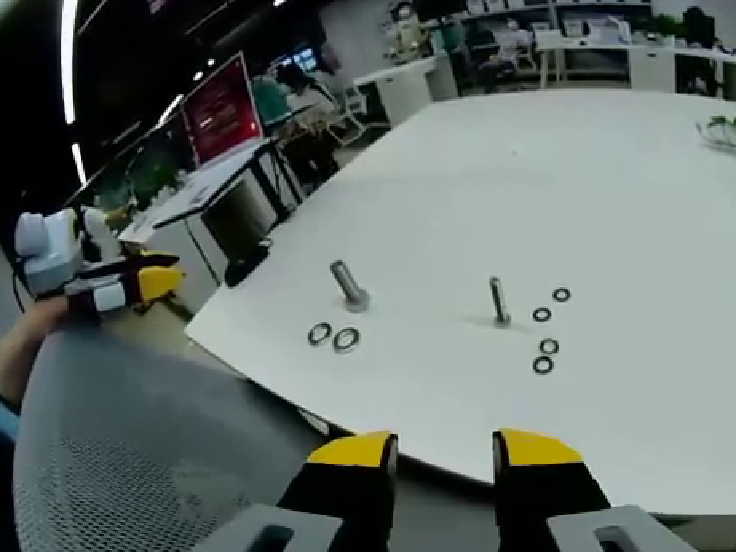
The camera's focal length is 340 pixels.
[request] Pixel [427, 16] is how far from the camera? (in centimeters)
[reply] About 321.2 cm from the camera.
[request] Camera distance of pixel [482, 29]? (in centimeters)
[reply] Pixel [482, 29] sits about 418.6 cm away.
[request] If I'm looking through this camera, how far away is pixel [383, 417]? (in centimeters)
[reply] Approximately 30.3 cm.
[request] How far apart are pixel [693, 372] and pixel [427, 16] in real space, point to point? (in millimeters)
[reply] Around 4481 mm.
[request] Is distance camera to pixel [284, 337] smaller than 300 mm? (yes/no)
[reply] no
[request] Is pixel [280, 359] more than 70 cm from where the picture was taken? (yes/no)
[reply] no
